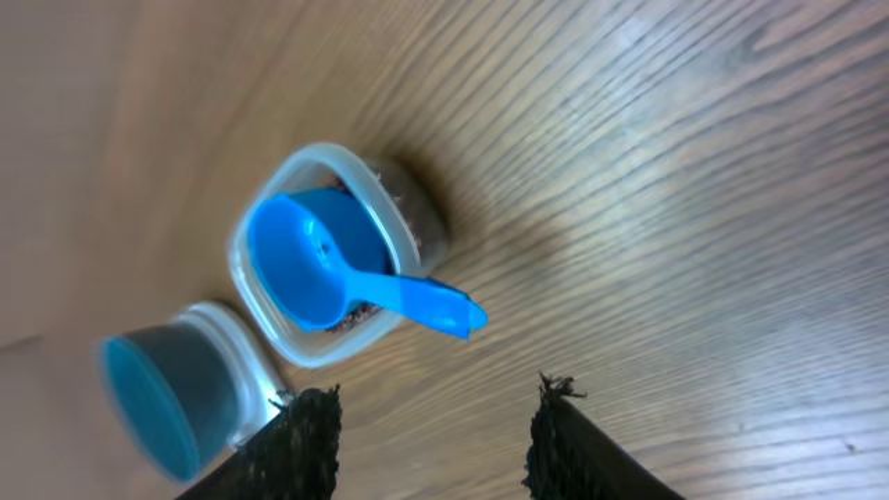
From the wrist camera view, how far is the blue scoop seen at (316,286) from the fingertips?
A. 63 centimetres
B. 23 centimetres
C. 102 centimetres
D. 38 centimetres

B. 23 centimetres

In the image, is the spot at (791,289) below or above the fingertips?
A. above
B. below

A. above

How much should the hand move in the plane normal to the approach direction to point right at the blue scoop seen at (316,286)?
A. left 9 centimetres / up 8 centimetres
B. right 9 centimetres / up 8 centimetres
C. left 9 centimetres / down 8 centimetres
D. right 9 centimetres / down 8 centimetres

C. left 9 centimetres / down 8 centimetres

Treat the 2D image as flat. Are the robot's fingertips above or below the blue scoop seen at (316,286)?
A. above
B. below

B. below

